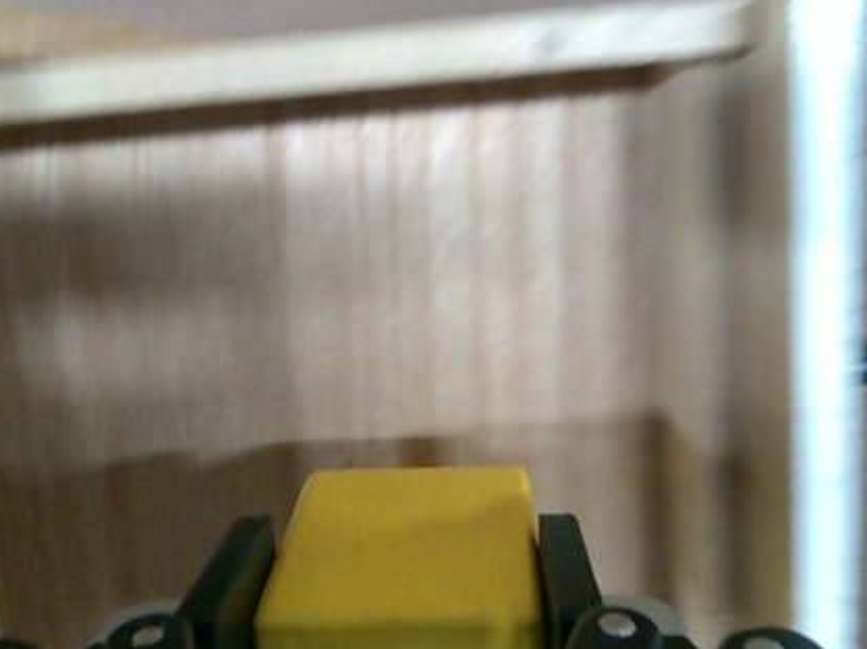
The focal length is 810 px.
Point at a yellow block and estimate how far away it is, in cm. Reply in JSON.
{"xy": [399, 629], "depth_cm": 12.6}
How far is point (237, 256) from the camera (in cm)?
18.0
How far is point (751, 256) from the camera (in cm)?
15.2
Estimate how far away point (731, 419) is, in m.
0.168
